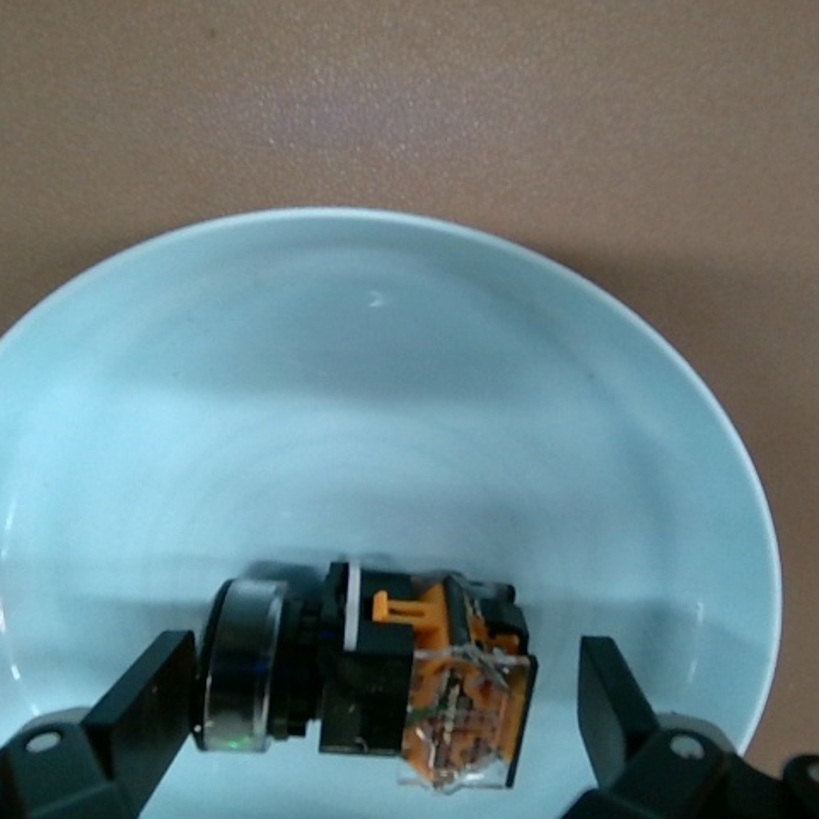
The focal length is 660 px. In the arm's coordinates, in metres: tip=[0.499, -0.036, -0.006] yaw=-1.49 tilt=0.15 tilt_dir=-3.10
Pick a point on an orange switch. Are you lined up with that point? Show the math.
Orange switch: pixel (400, 673)
Spot straight below the gripper: (394, 652)
Offset right in the picture ≈ 0.003 m
Offset up in the picture ≈ 0.018 m (measured parallel to the ground, though from here the point appears below the landing spot)
Picture right, in the arm's axes = (cos(yaw), sin(yaw)) = (cos(-1.49), sin(-1.49)) = (0.081, -0.997)
Picture up, in the arm's axes = (-sin(yaw), cos(yaw)) = (0.997, 0.081)
Move = offset right × picture right + offset up × picture up = 0.003 × (0.081, -0.997) + 0.018 × (0.997, 0.081) = (0.018, -0.002) m
Target = tip + move = (0.499, -0.036) + (0.018, -0.002) = (0.517, -0.038) m
Length of the move = √(0.018² + (-0.002)²) = 0.018 m
Lined up (within 0.02 m)? 0.018 < 0.02, so yes
